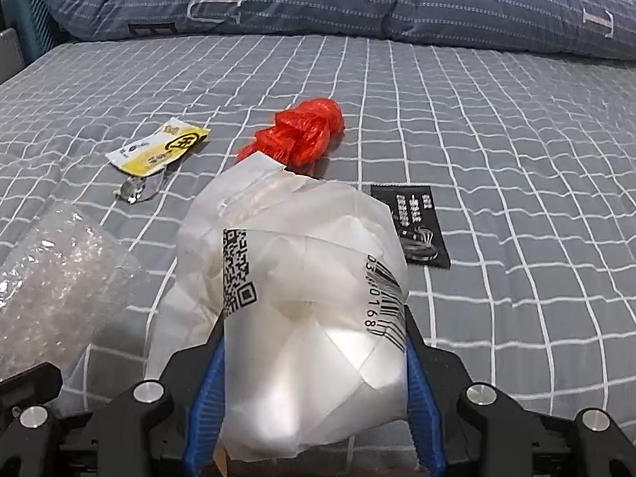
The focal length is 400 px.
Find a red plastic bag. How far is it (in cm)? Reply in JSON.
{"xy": [303, 132], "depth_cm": 37.7}
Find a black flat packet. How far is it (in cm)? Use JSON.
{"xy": [412, 226], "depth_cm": 33.3}
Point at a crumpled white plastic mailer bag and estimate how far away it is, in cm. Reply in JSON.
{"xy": [303, 310], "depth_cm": 9.4}
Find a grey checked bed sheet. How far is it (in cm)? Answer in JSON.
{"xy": [567, 200], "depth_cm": 36.8}
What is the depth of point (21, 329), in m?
0.140
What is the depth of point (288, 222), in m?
0.116
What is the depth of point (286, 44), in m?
0.807
